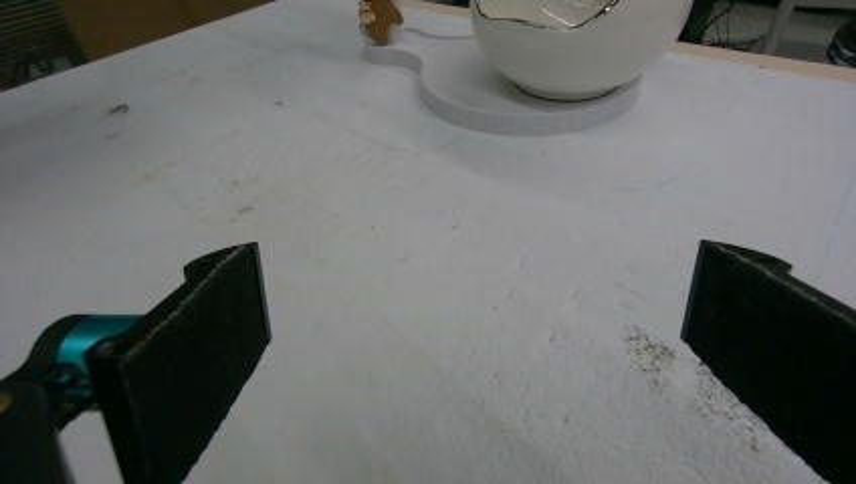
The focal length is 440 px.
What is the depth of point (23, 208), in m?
0.287
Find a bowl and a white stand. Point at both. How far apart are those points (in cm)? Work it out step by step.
Bowl: at (568, 47), depth ≈ 24.4 cm
White stand: at (471, 95), depth ≈ 30.9 cm
Offset in the image plane ≈ 4.8 cm
Depth offset = 30.9 - 24.4 = 6.5 cm
Straight-line distance = √(offset in the image plane² + depth offset²) = √(4.8² + 6.5²) = 8.1 cm
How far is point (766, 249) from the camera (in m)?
0.199
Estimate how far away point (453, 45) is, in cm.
38.6
